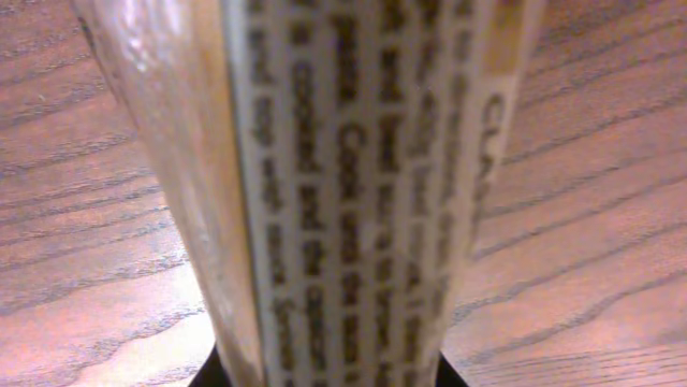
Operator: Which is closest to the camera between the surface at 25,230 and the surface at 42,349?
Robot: The surface at 25,230
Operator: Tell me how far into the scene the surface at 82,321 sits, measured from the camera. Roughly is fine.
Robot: 12 cm
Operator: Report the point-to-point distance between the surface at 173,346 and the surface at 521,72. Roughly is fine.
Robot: 14 cm
